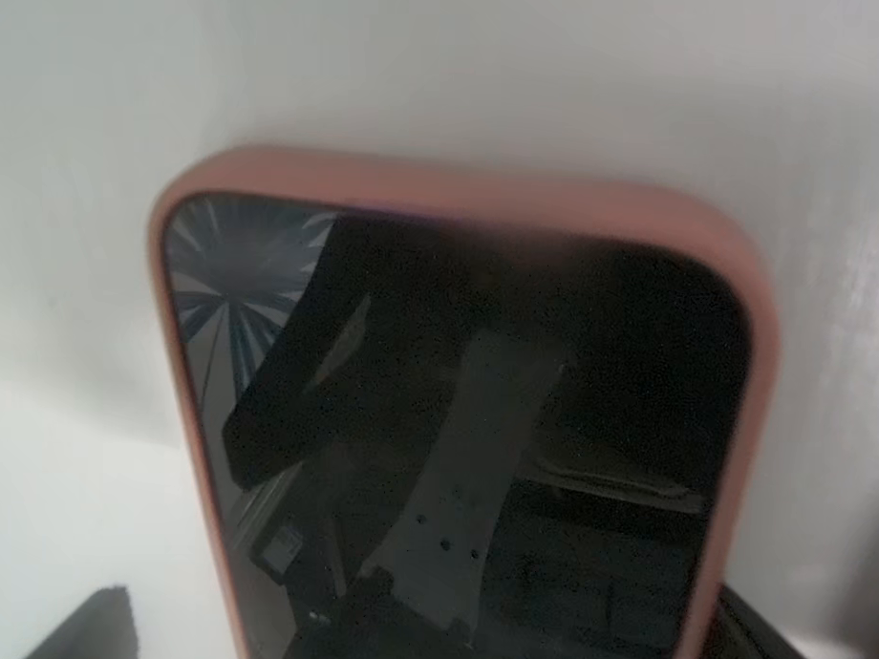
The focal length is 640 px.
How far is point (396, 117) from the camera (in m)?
0.077
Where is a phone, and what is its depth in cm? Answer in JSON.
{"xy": [476, 360], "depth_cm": 7.6}
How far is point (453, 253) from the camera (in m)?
0.072
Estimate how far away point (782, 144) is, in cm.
6.6
